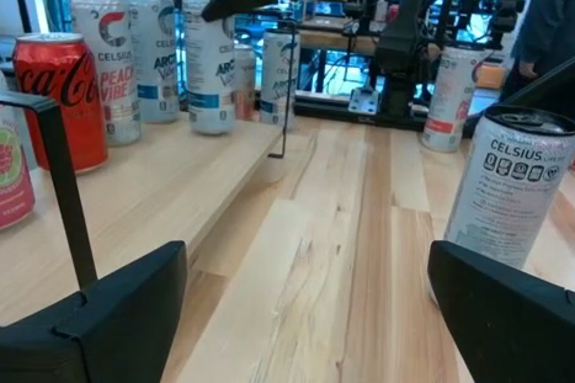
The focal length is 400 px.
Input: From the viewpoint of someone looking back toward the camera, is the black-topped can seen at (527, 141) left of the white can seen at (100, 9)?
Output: yes
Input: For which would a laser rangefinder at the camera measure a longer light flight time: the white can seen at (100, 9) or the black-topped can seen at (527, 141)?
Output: the white can
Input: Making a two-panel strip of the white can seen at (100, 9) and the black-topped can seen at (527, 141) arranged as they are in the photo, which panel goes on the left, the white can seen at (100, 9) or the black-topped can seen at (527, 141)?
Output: the white can
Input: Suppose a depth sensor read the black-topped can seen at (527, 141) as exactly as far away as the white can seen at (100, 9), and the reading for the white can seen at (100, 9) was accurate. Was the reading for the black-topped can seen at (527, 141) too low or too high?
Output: too high
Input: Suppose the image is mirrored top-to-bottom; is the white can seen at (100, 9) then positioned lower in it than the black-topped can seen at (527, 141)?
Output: yes
